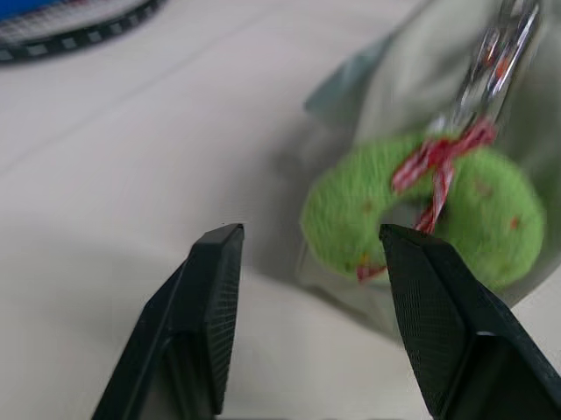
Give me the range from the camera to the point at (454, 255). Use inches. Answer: 2.9
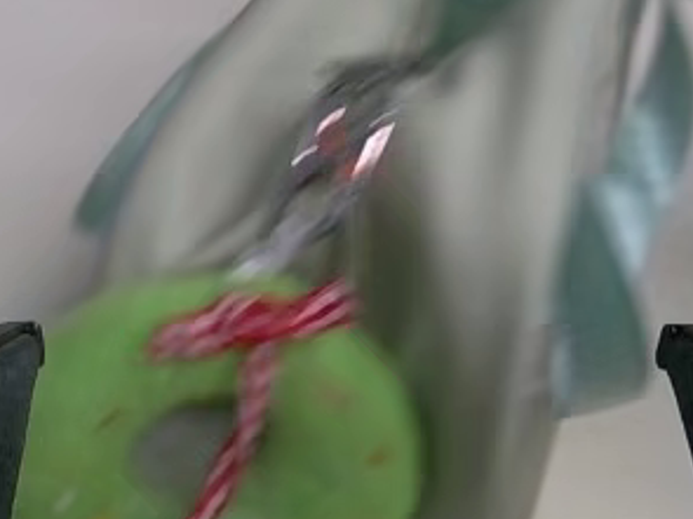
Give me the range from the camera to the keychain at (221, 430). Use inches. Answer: 5.4
